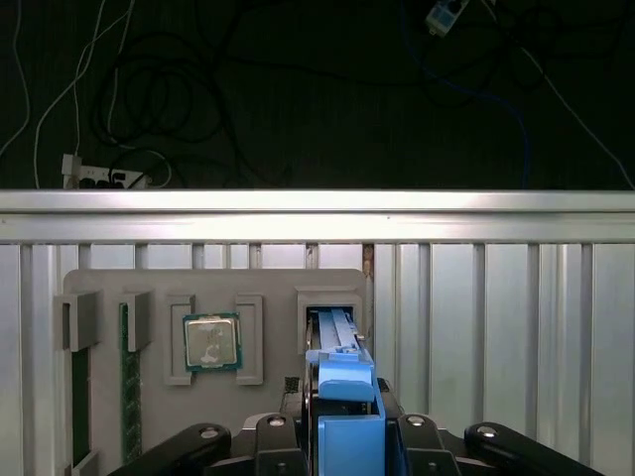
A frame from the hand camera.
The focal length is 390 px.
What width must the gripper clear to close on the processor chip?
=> about 3.5cm
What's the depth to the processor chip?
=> about 25.5cm
